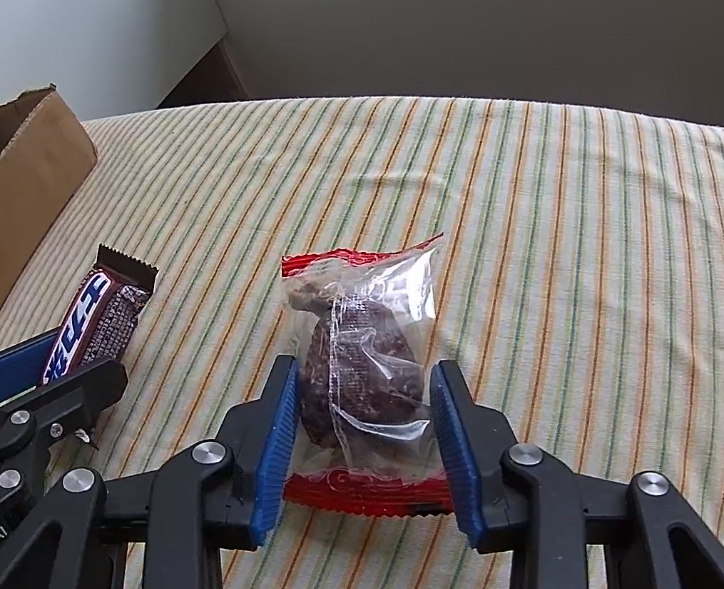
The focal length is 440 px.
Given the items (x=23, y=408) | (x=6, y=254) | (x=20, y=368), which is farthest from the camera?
(x=6, y=254)

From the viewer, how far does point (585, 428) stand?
0.116 m

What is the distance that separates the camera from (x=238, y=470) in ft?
0.248

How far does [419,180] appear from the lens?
179 millimetres

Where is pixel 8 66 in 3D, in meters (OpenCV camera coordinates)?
(-0.389, -0.238, 0.313)

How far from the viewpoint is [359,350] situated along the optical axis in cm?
10.5

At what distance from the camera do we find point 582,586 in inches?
1.80

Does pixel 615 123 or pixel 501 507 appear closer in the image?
pixel 501 507

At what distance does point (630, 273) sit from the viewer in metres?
0.137

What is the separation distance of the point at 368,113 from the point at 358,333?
0.469ft

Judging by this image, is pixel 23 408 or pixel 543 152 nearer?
pixel 23 408

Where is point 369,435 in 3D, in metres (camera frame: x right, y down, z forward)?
(0.002, 0.033, 0.100)

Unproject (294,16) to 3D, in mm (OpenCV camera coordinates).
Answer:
(-106, -430, 583)

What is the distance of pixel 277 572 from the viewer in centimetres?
11.3

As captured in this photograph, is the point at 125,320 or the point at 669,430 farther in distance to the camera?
the point at 125,320

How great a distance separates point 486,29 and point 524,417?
0.579 m

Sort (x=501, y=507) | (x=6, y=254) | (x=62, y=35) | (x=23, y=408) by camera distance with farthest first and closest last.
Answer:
(x=62, y=35)
(x=6, y=254)
(x=23, y=408)
(x=501, y=507)

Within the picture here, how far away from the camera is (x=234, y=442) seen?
8.4cm

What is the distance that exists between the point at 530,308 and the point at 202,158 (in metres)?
0.182

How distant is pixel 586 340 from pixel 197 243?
163 millimetres

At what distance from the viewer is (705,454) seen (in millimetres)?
100

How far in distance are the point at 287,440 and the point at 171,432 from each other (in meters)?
0.072
